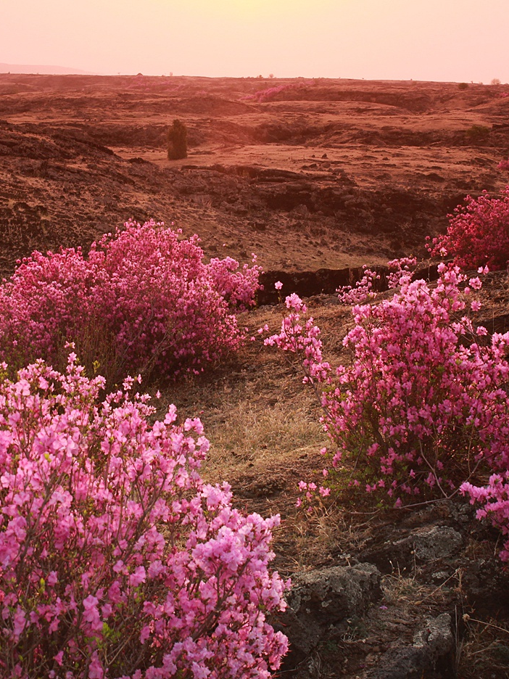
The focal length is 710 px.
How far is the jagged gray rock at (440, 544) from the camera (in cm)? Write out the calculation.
Edges: (413, 549), (462, 536)
True size ≈ 24.8 cm
Size in pixels = √((462 - 413)² + (549 - 536)²) = 51 px
Depth = focal length · true size / size in pixels = 710 · 24.8 / 51 = 345.3 cm
